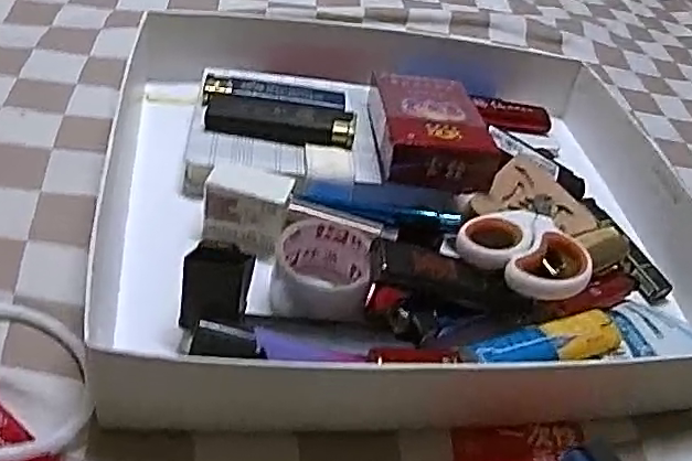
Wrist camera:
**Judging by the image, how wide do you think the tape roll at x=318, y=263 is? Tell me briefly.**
roughly 40 mm

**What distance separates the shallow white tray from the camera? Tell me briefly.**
I'd estimate 219 mm.

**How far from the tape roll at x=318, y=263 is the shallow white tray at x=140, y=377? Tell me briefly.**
Just about 97 mm.

